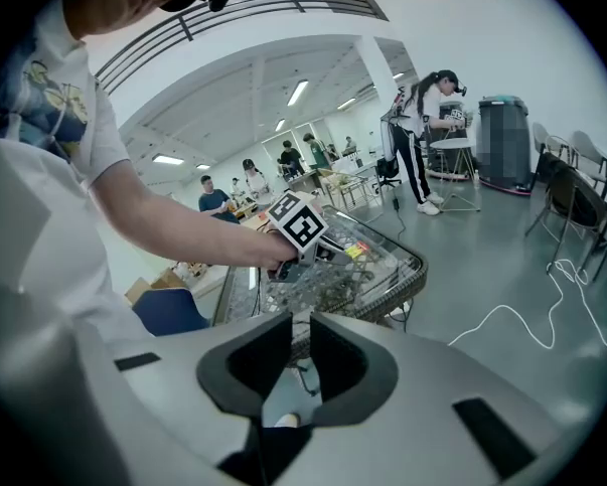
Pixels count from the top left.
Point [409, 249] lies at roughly 33.4 cm from the camera.
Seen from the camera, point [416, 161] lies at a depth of 109.6 cm.
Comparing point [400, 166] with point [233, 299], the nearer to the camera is point [233, 299].
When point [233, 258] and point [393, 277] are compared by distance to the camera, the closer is point [233, 258].
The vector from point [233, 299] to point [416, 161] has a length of 170.4 cm.
